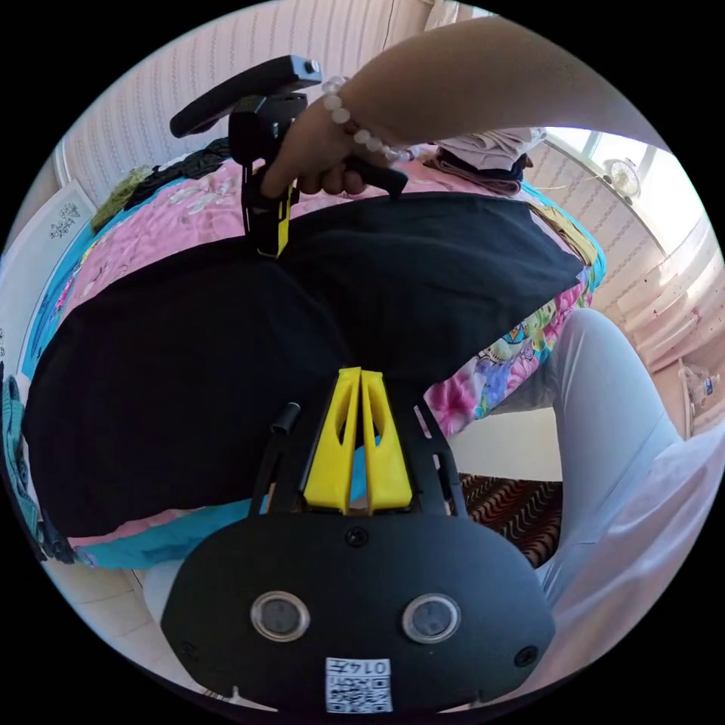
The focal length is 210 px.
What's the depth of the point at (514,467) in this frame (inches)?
I'd say 27.9 in.

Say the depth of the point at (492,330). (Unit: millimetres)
About 205 mm.

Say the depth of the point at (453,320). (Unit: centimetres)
19.3 cm, roughly.

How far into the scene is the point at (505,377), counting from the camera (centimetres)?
26.5 cm, roughly.

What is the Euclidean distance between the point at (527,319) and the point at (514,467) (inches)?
About 30.6 in apart.

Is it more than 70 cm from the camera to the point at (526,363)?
no

